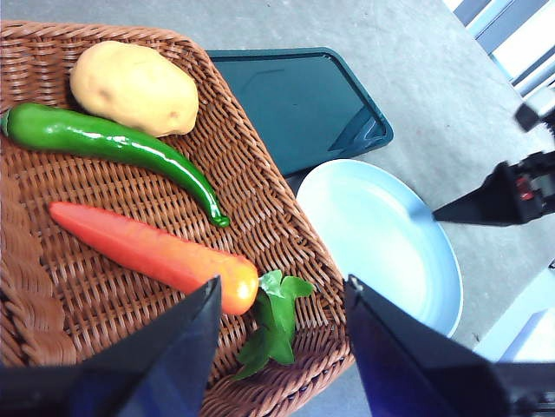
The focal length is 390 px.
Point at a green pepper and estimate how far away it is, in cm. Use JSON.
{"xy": [114, 144], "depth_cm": 27.8}
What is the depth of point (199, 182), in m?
0.304
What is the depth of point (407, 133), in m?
0.556
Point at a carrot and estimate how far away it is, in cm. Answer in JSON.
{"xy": [152, 255], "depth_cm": 24.5}
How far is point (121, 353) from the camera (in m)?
0.071
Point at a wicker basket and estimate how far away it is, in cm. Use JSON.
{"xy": [286, 243], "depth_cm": 29.7}
